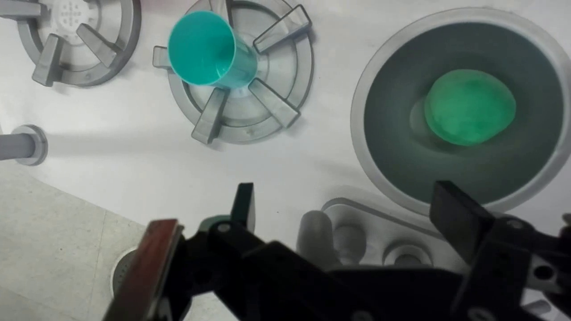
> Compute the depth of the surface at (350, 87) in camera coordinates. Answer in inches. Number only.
12.1
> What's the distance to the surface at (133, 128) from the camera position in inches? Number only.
14.1
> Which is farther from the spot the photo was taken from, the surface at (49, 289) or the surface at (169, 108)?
surface at (49, 289)
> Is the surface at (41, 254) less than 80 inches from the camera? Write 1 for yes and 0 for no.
1
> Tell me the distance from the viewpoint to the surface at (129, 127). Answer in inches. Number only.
14.1
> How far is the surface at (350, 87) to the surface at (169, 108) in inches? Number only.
7.4
